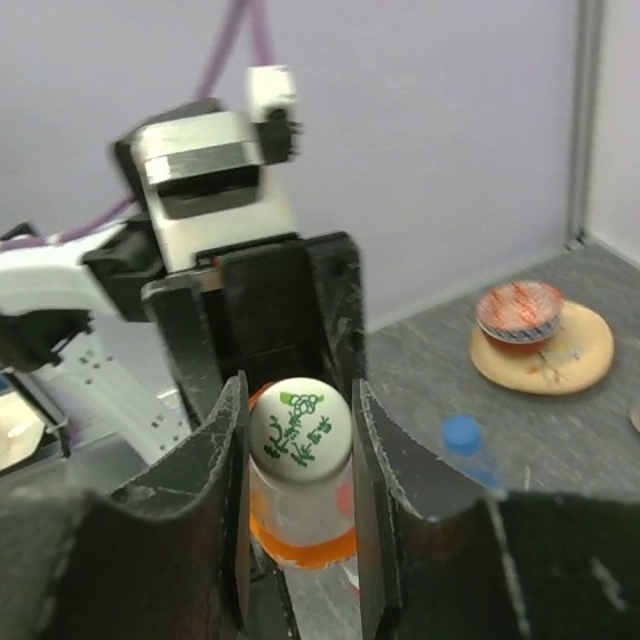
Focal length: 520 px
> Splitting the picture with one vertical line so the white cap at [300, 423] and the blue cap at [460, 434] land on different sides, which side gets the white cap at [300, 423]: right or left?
Left.
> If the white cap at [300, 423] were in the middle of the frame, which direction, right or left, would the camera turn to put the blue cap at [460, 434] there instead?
Right.
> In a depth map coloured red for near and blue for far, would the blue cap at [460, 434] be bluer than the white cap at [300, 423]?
Yes.
